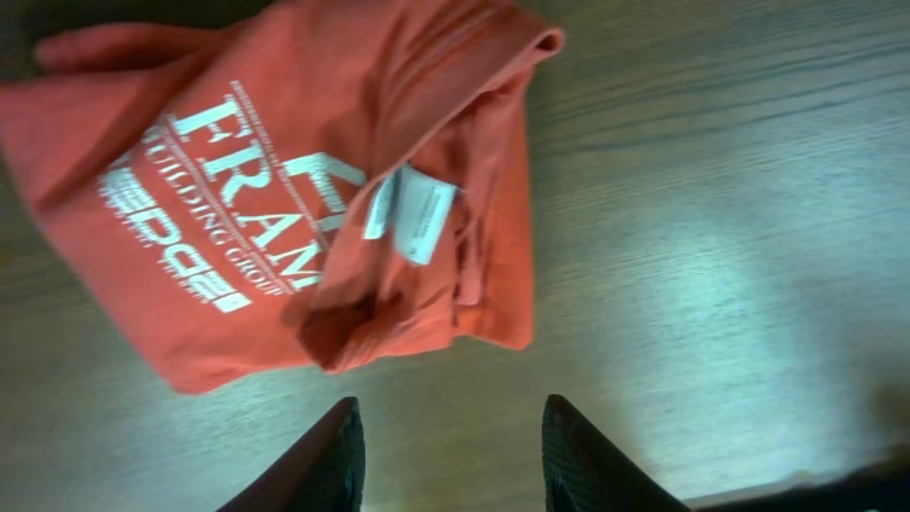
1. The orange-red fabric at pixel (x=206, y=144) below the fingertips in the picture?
No.
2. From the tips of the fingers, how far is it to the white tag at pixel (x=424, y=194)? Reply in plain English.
It's 9.9cm.
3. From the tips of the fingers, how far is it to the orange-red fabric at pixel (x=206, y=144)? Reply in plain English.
It's 14.2cm.
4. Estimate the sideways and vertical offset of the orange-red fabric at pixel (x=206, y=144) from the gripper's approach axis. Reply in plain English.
Shift 9.3cm left and 3.4cm up.
